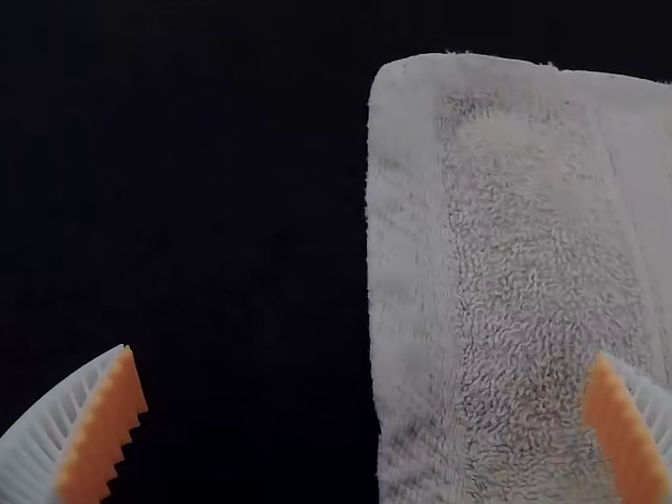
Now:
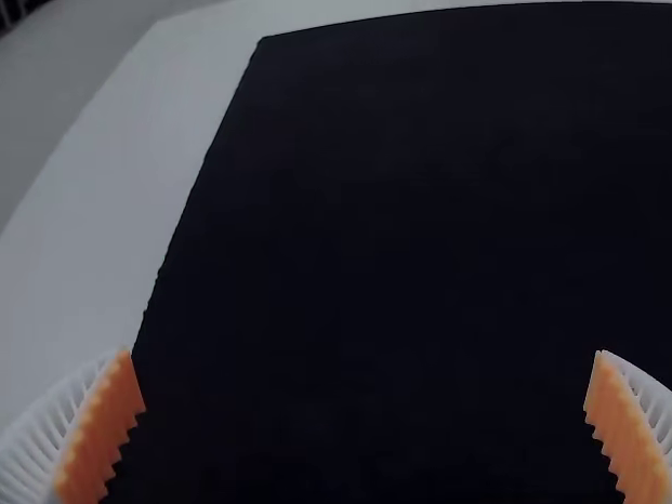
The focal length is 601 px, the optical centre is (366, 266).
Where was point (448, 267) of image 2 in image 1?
[248, 77]
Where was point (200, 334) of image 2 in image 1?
out of view
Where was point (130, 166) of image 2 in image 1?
out of view
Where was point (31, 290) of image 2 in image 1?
out of view
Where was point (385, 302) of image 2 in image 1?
[122, 149]
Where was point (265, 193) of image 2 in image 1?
out of view
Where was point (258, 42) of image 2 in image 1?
out of view
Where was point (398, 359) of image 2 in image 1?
[128, 277]
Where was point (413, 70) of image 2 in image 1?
out of view
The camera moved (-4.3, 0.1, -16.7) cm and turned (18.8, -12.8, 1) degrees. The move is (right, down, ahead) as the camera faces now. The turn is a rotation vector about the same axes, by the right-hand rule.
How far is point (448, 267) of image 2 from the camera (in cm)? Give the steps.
Same point in image 1: (248, 77)
Lens distortion: too large to triangulate
Estimated depth ≈ 34.0 cm
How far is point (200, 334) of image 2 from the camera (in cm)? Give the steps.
Same point in image 1: out of view, so can't triangulate
Estimated depth ≈ 34.3 cm
